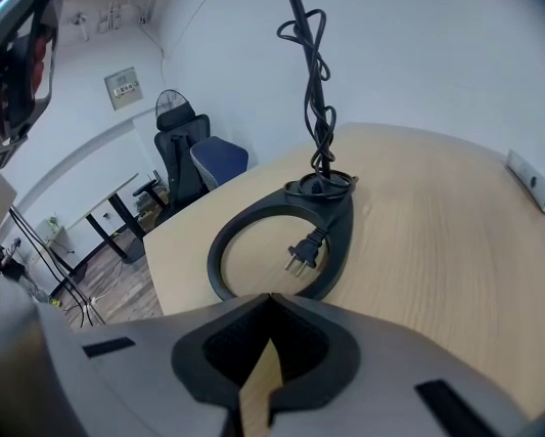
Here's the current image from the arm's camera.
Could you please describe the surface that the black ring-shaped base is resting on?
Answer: It is resting on a light wood-look tabletop.
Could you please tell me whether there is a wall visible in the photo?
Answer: Yes, there is.
Hey, which is nearer the camera, the spot at (x=300, y=189) or the plug seen at (x=301, y=255)?
Answer: The plug seen at (x=301, y=255).
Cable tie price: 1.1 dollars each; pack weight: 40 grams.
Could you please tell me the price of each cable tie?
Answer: Each cable tie costs 1.1 dollars.
I want to know how far the spot at (x=170, y=285) is from the camera.
Answer: 15.7 cm.
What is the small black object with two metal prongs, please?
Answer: A power plug.
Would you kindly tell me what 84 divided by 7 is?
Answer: 84 divided by 7 is 12.
